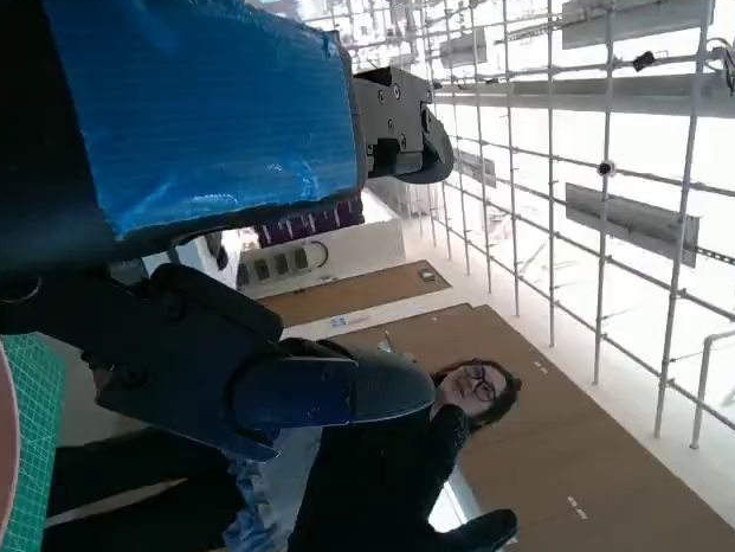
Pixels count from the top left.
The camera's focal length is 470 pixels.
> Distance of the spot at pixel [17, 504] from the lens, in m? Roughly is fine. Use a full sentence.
The depth of the spot at pixel [17, 504] is 0.4 meters.
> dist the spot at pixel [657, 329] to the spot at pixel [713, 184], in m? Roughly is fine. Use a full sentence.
The spot at pixel [713, 184] lies at a distance from the spot at pixel [657, 329] of about 0.9 meters.
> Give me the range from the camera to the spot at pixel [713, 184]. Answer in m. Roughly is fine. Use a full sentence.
The spot at pixel [713, 184] is at a depth of 2.3 meters.
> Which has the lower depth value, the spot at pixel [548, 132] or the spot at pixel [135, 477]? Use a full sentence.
Out of the spot at pixel [548, 132] and the spot at pixel [135, 477], closest to the camera is the spot at pixel [135, 477].
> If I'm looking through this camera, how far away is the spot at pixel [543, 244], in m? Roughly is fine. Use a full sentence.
The distance from the camera to the spot at pixel [543, 244] is 3.7 meters.
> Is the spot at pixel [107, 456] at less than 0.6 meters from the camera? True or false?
false
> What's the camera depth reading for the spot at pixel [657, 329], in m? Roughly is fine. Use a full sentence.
Looking through the camera, the spot at pixel [657, 329] is about 2.8 meters away.
